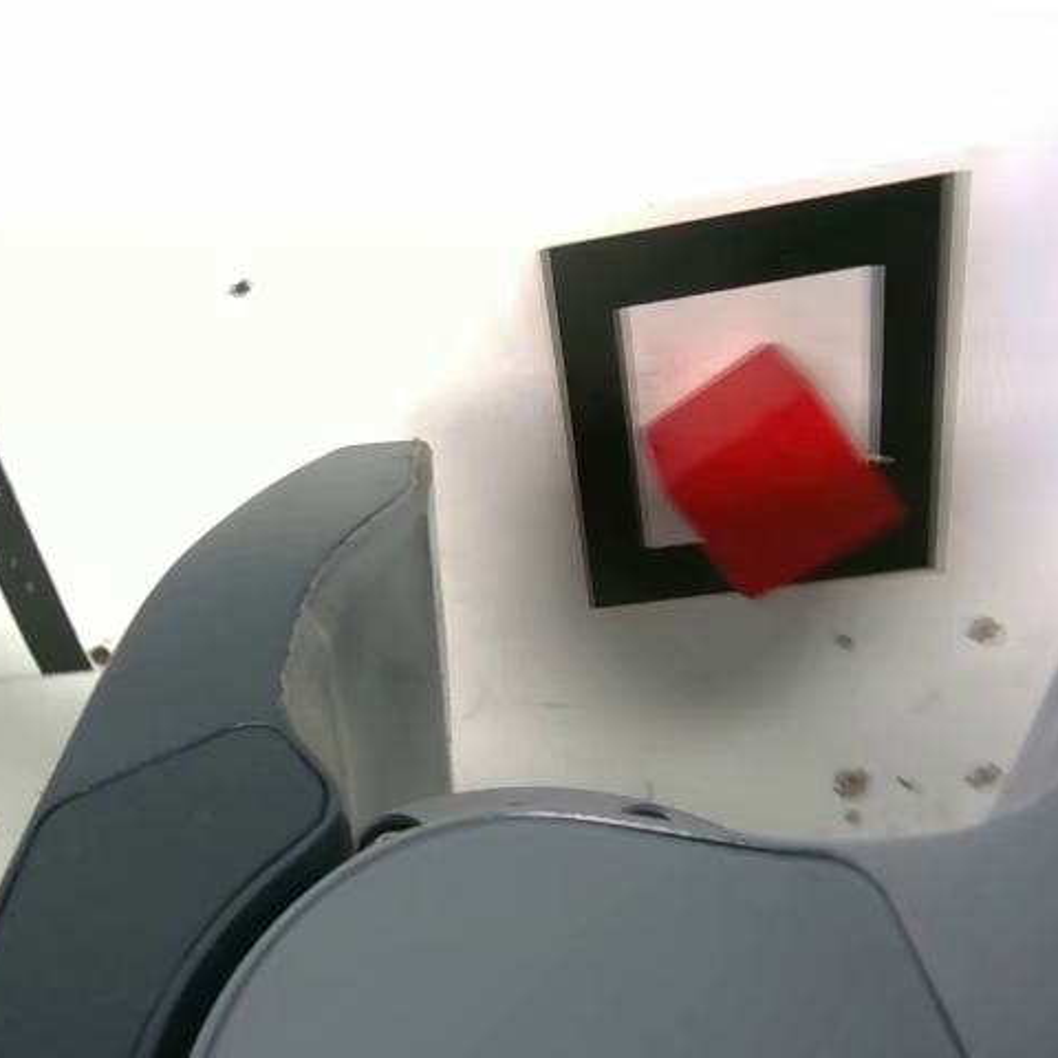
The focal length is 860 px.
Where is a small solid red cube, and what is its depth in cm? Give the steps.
Pixel: (759, 463)
Edge pixels: (706, 386), (828, 562)
Apparent size = sqrt((828 - 706)^2 + (562 - 386)^2) = 214 px
Physical size: about 5.3 cm
Distance from the camera = focal length * physical size / apparent size = 860 * 5.3 / 214 = 21.3 cm
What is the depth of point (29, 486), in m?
0.264
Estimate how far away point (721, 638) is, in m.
0.260
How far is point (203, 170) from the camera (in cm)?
21.8
